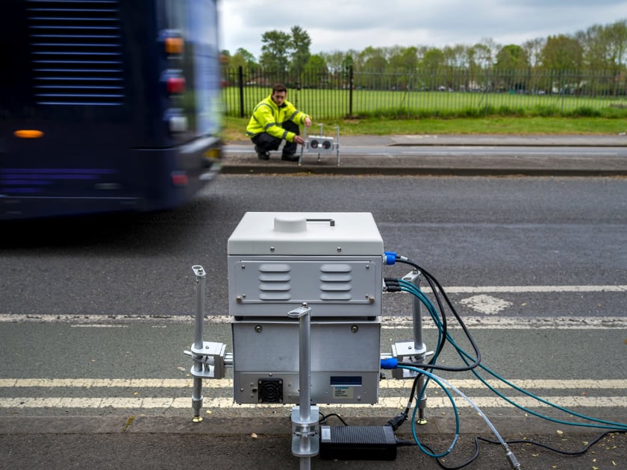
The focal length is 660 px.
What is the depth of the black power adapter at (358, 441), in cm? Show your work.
Opposite edges: (319, 443), (397, 443)
Real span ≈ 37.1 cm
Span in the image = 397 - 319 = 78 px
Depth = focal length × real span / span in the image = 660 × 37.1 / 78 = 313.9 cm
